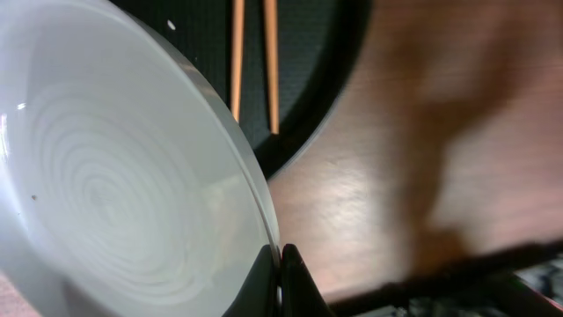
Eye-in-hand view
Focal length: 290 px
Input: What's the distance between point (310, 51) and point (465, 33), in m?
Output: 0.154
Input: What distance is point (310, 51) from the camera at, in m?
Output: 0.224
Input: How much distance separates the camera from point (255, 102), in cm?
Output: 22.6
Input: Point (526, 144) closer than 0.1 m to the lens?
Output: No.
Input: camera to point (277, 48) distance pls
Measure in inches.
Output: 8.5
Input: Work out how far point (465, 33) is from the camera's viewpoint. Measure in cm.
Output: 25.9
